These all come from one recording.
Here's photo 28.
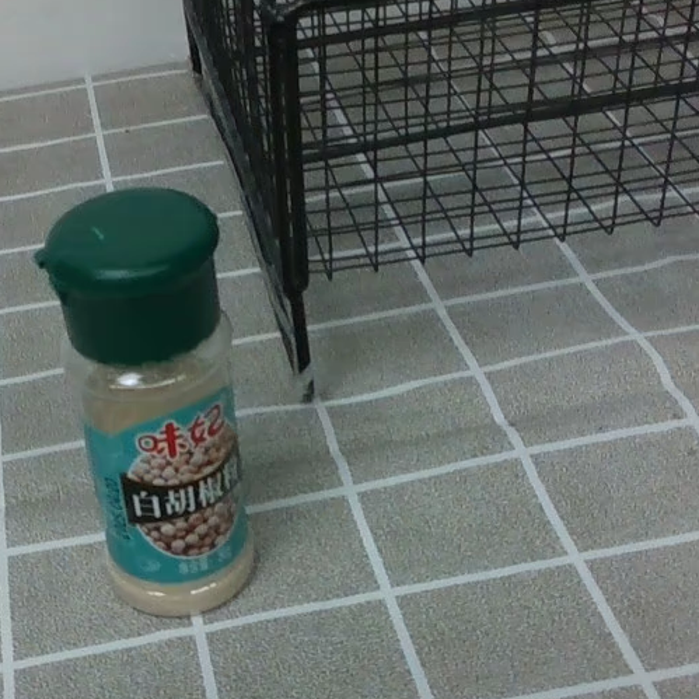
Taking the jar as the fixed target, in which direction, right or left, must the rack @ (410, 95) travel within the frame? left
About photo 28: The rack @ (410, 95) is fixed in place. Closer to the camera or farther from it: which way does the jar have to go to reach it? farther
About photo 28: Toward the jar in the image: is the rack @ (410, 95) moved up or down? down
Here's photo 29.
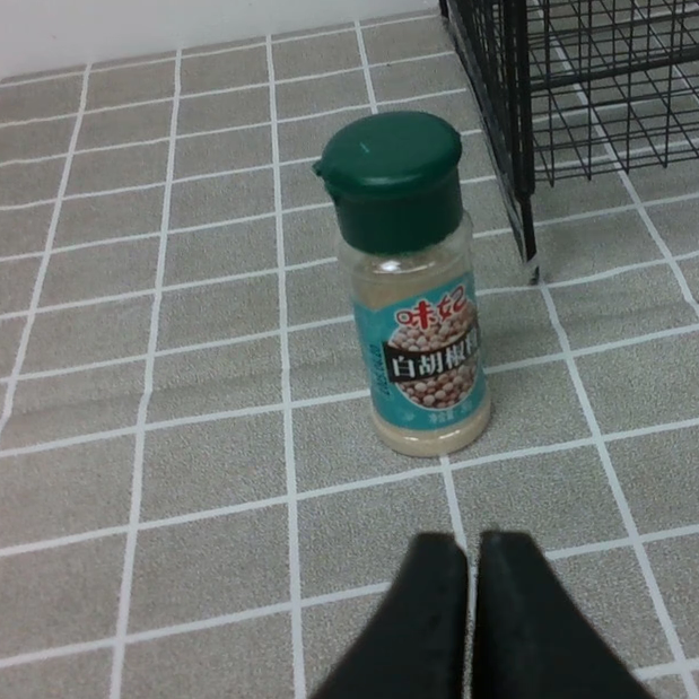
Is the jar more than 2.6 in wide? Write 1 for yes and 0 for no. 0
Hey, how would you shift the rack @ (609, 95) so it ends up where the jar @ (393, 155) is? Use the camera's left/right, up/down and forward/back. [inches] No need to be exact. 3 in left, 3 in down and 8 in back
